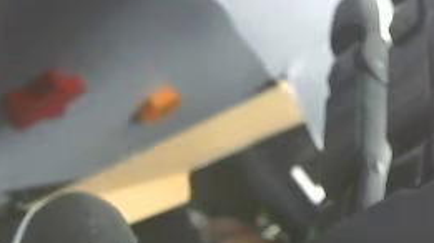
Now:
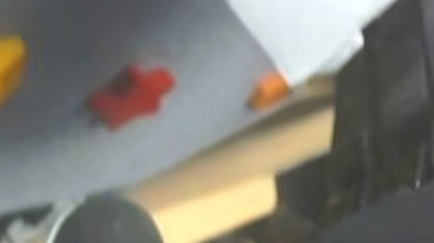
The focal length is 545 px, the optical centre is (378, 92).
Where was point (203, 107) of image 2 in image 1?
[98, 117]
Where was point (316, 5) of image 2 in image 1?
[295, 26]
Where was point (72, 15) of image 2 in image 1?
[21, 21]
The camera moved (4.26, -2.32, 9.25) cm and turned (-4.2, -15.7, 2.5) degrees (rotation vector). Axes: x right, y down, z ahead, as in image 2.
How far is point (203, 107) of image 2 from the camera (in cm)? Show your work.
Same point in image 1: (98, 117)
Lens distortion: small
Without the rotation = (98, 117) rotated by (4.2, 15.7, -2.5) degrees = (268, 84)
Disparity in x = 268 − 203 = 65 px
Pixels from centre = 268 − 378 = -110 px
Depth = (focal length × move right − pixels from centre × move ahead) ÷ disparity = (545 × 4.26 − (-110) × 9.25) ÷ 65 = (2321.7 − (-1017.5)) ÷ 65 = 3339.2 ÷ 65 = 51.4 cm
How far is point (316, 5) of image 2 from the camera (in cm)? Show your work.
Same point in image 1: (295, 26)
Lens distortion: small
Without the rotation = (295, 26) rotated by (4.2, 15.7, -2.5) degrees = (442, -14)
Disparity in x = 442 − 316 = 126 px
Pixels from centre = 442 − 378 = 64 px
Depth = (focal length × move right − pixels from centre × move ahead) ÷ disparity = (545 × 4.26 − 64 × 9.25) ÷ 126 = (2321.7 − 592) ÷ 126 = 1729.7 ÷ 126 = 13.7 cm
